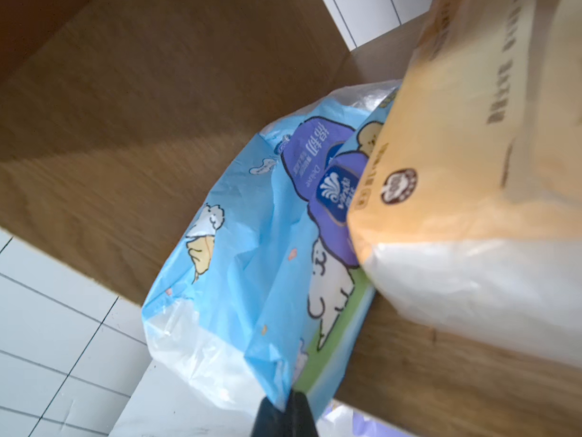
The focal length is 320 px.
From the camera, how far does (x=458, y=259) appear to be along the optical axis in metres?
0.073

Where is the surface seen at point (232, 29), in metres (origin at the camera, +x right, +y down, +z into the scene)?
(-0.038, -0.115, 0.211)

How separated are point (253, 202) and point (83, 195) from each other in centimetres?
8.3

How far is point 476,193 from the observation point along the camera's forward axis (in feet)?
0.233

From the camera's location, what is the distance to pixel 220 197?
0.133 m

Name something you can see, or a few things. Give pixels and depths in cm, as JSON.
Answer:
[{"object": "blue tissue pack", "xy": [235, 261], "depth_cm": 11.0}, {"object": "pale orange pack", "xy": [531, 143], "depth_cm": 6.9}, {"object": "shelf", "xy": [136, 117], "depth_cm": 16.5}]

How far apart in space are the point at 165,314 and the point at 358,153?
94 mm

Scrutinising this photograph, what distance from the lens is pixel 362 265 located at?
0.101m

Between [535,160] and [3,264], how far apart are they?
1.945ft

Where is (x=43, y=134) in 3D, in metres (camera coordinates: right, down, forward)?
(-0.107, -0.034, 0.137)

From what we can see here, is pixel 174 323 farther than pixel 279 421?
Yes

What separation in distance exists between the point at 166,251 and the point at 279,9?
18.4cm

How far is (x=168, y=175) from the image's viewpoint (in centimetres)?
17.4

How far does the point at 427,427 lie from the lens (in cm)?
9.5

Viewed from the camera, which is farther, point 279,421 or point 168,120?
point 168,120

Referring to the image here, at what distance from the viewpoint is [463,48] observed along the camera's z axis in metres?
0.105

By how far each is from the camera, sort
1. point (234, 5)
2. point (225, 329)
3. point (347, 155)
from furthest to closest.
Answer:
point (234, 5)
point (347, 155)
point (225, 329)

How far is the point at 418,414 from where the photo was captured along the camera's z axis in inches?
3.87
